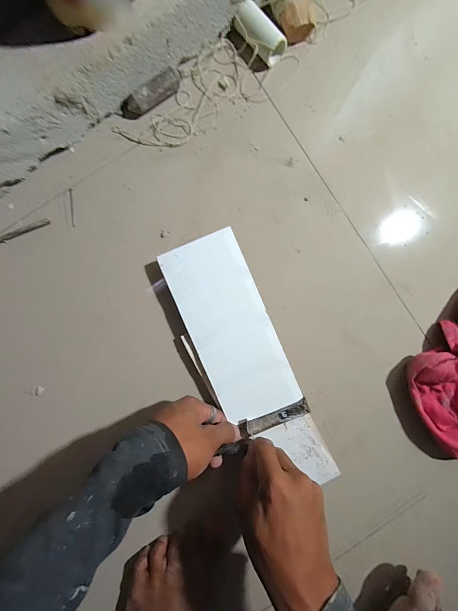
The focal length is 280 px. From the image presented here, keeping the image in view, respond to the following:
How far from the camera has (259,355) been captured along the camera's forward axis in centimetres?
34.9

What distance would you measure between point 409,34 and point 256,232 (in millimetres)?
328

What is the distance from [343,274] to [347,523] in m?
0.336

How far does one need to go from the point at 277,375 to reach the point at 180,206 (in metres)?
0.249

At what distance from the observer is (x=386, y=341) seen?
1.239 feet

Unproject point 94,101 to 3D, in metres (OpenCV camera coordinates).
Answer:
(-0.157, -0.237, 0.326)

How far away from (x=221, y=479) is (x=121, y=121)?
0.474m

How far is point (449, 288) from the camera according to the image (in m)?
0.375

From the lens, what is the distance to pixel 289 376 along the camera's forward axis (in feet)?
1.138

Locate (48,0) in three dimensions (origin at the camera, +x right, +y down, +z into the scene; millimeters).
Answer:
(-164, -276, 254)

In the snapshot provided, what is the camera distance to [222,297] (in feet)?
1.140

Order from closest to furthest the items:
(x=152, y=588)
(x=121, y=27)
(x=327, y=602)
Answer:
(x=327, y=602), (x=121, y=27), (x=152, y=588)

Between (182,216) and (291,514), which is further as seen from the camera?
(182,216)

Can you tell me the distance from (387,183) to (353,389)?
0.902 feet

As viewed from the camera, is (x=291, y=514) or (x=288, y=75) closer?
(x=291, y=514)

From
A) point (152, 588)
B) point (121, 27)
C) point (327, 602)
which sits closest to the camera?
point (327, 602)

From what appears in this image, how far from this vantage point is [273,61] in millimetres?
366

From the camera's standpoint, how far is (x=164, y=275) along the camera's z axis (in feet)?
1.113

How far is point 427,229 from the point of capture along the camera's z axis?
1.228 ft

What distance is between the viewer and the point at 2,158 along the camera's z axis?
0.310 metres

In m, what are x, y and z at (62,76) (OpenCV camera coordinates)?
(-0.169, -0.232, 0.284)

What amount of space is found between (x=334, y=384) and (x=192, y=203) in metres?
0.304

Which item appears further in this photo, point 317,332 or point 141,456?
point 317,332
